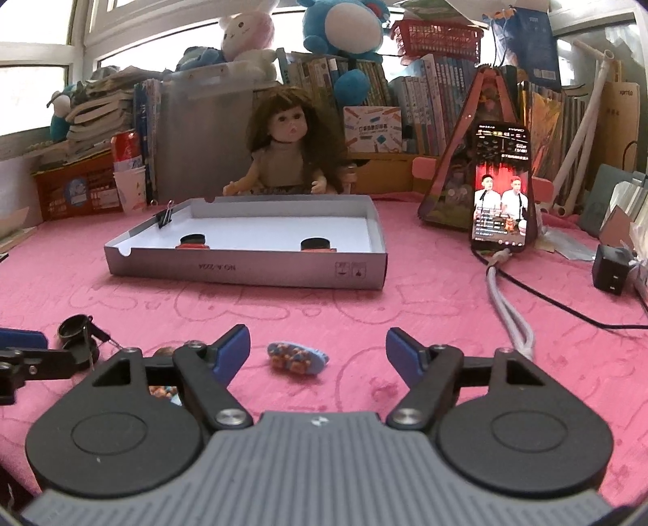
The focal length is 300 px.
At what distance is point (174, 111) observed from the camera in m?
0.559

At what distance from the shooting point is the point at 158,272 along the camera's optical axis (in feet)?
0.910

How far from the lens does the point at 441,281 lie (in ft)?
0.914

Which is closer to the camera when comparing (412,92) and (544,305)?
(544,305)

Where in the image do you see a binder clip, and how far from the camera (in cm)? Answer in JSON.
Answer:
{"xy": [166, 218], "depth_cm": 40.6}

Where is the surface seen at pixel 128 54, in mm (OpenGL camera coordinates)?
(-628, 668, -658)

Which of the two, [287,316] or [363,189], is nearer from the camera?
[287,316]

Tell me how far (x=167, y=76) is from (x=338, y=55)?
0.398 metres

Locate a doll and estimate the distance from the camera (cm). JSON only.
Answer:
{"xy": [283, 149], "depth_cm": 50.6}

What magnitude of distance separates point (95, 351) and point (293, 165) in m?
0.435

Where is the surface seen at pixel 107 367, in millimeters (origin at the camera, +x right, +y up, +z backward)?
(-65, -33, -70)

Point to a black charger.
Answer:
(611, 271)

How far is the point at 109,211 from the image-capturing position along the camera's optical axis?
60.3 centimetres

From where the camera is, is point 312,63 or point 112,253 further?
point 312,63

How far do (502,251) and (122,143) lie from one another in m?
0.685

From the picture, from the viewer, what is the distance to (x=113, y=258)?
27.7cm

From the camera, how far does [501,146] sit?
1.047ft

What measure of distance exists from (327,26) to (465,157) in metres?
0.428

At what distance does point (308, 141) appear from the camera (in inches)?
19.88

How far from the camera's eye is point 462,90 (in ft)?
1.775

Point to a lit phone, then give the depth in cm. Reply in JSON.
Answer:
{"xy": [502, 190], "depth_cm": 32.5}
